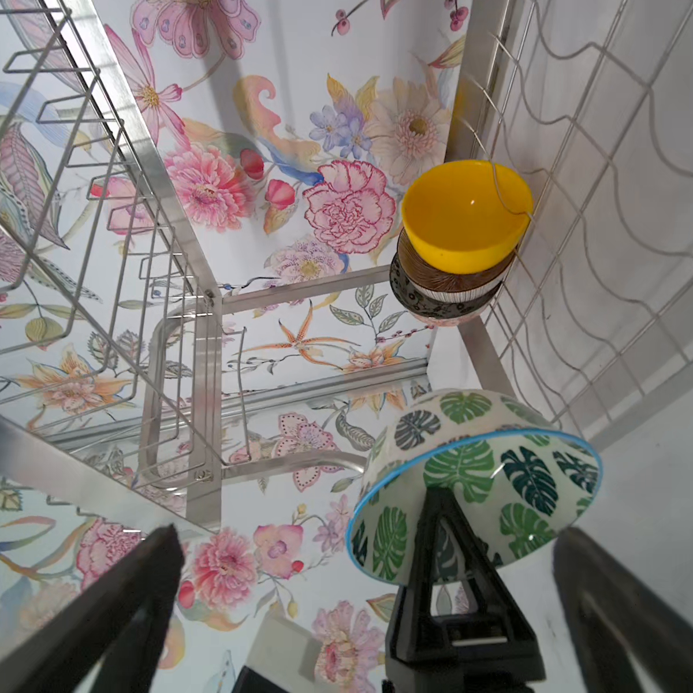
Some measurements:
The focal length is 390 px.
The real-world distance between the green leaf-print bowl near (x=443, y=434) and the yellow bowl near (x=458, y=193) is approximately twenty-seven centimetres.
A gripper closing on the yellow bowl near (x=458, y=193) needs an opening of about eleven centimetres.
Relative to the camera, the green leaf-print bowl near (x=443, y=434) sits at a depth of sixteen centimetres.
